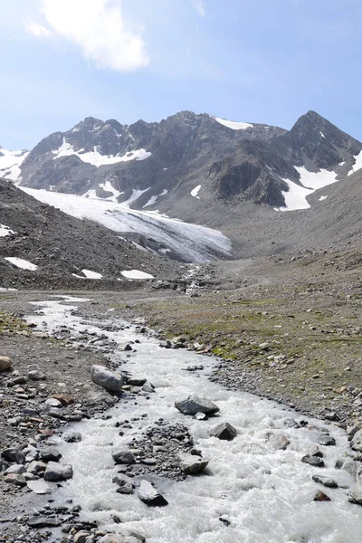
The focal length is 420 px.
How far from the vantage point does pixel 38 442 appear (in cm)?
1327

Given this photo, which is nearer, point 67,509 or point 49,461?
point 67,509

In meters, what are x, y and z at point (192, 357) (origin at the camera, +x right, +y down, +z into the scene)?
(0.71, 5.41, 26.27)

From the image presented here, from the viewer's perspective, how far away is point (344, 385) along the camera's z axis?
18531 mm

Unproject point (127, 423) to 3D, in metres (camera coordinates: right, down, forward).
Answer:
(-2.03, 5.73, 15.70)

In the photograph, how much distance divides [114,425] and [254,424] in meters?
5.35

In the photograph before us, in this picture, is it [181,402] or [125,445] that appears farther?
[181,402]

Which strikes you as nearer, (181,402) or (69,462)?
(69,462)

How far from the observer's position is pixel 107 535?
927 centimetres

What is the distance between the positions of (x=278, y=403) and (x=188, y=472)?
700 centimetres

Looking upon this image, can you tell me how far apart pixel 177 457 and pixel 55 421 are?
4.74m

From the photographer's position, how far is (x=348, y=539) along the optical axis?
10031 mm

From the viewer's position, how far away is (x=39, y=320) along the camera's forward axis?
35.5 meters

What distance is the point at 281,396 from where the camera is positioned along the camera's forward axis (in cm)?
1872

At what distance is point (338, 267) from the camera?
63.1m

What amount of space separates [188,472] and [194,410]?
4376 mm

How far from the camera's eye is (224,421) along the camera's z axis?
16312 mm

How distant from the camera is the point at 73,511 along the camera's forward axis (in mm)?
10297

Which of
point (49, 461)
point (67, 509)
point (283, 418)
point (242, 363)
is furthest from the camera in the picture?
point (242, 363)

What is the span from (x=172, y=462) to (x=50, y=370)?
8950mm

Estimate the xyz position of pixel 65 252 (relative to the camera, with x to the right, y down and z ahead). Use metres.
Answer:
(-21.45, -3.45, 77.25)

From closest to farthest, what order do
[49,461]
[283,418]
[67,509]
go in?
[67,509], [49,461], [283,418]

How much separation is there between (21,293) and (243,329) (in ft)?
123
